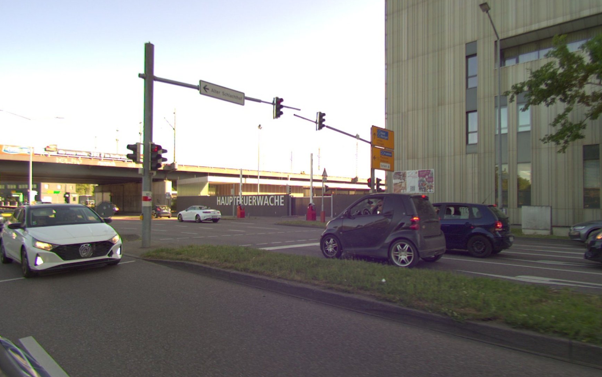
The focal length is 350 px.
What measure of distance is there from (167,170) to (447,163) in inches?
1606

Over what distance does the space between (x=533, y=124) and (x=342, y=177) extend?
190ft

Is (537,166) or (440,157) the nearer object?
(537,166)

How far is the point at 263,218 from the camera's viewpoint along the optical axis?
35688 millimetres

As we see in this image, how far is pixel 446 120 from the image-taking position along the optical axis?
25.6 m

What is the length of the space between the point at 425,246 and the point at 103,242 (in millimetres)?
7389

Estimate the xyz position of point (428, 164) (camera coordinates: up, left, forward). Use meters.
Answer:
(1.76, -9.74, 26.47)

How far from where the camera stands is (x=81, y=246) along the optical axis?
7.84 metres

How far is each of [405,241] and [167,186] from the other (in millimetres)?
51691

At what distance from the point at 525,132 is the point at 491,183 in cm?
373

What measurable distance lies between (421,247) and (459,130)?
2100cm

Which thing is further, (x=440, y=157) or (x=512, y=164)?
(x=440, y=157)

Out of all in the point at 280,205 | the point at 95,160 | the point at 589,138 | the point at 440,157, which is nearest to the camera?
the point at 589,138

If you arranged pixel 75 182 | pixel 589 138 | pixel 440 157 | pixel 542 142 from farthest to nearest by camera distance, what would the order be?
1. pixel 75 182
2. pixel 440 157
3. pixel 542 142
4. pixel 589 138

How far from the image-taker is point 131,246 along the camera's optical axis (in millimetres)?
11080

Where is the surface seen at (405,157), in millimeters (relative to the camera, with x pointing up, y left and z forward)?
(2384, -8383, 27739)

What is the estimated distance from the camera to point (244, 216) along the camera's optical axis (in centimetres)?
3518

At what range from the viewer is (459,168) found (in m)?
24.9

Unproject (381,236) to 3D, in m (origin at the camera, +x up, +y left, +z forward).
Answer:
(-0.98, -1.72, 7.37)

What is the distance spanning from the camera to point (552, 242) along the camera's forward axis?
13.5m

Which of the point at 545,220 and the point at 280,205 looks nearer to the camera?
the point at 545,220

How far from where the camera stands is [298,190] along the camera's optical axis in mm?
58929

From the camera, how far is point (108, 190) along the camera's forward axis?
66249mm
